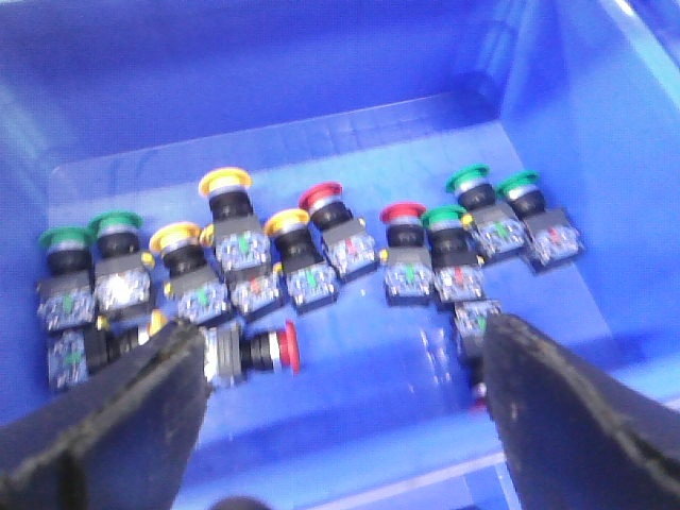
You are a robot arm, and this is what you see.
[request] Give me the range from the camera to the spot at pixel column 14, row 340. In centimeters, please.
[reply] 32.1 centimeters
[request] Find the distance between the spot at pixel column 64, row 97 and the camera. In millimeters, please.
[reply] 381 millimeters
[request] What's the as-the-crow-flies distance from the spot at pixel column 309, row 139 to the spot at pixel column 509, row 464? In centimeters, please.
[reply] 39.0 centimeters
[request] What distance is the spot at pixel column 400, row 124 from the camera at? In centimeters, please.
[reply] 47.9 centimeters
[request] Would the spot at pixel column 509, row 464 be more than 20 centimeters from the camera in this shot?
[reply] no
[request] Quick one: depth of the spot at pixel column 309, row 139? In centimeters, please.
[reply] 46.7 centimeters
